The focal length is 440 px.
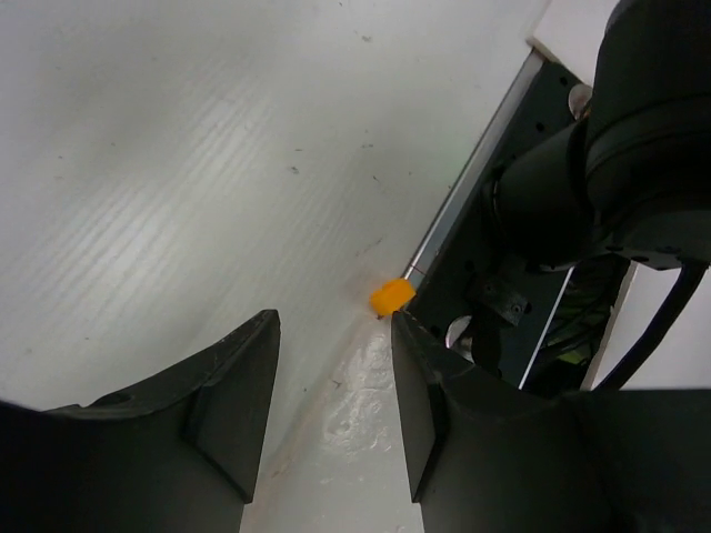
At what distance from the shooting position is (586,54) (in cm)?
28.6

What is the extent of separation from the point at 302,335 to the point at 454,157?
0.131 metres

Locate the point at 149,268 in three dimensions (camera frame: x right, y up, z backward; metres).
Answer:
(-0.089, 0.002, -0.185)

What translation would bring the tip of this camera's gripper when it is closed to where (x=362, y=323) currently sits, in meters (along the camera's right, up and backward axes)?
(0.008, -0.008, -0.061)

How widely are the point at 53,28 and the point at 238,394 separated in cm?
19.5

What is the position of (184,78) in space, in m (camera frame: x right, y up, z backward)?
(-0.082, 0.092, -0.204)

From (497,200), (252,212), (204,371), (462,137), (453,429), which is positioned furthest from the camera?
(462,137)

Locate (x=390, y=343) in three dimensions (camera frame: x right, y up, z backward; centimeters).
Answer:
(1.6, -3.5, -21.3)

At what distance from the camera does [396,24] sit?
24.8 centimetres

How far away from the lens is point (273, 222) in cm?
20.6

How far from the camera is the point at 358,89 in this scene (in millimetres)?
232

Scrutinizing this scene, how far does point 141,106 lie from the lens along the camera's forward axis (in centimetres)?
19.6

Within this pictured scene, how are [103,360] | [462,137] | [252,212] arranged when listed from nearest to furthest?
[103,360] < [252,212] < [462,137]

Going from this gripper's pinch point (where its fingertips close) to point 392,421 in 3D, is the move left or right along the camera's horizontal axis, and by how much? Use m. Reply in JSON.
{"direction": "right", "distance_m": 0.022}

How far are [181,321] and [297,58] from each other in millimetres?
145

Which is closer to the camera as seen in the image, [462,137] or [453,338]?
[453,338]

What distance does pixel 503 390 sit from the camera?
0.080 meters

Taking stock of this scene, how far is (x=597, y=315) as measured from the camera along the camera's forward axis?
0.251m

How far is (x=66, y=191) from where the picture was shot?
18.0 cm

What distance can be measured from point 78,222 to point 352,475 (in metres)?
0.160

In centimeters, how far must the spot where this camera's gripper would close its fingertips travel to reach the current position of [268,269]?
6.5

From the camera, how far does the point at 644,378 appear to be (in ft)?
0.825

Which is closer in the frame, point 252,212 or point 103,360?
point 103,360

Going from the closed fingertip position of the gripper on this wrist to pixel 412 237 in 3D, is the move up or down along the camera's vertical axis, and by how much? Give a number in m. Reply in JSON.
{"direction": "up", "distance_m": 0.035}

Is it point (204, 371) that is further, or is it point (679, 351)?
point (679, 351)

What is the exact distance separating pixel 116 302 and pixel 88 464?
147 millimetres

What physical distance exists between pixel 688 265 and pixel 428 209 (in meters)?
0.116
